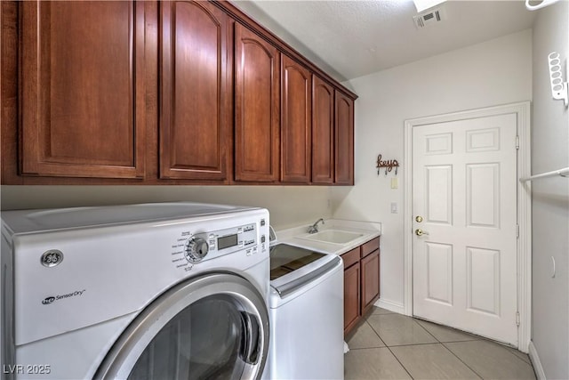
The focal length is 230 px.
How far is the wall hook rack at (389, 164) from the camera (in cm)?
252.9
